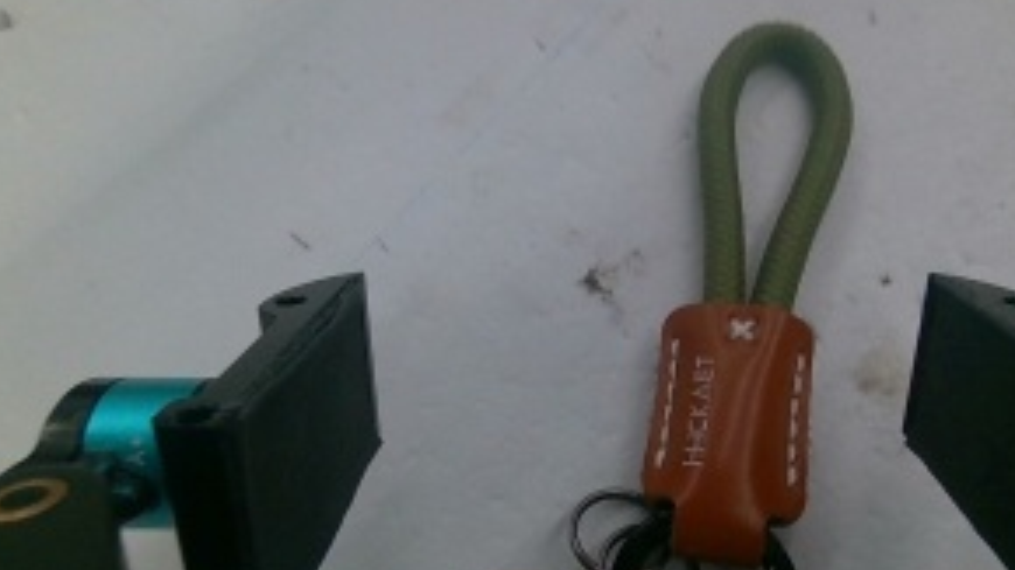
**Question:** will need to grip the tan leather charm at (729, 414), how wide is it
(in m) Leave out the unit.
**Answer:** 0.024

**Question:** Camera-to-tan leather charm at (729, 414) range, in m? Leave out the unit.
**Answer:** 0.114

**Question:** Give the true size of the tan leather charm at (729, 414) along its longest axis. (in m) Leave out the unit.
**Answer:** 0.039

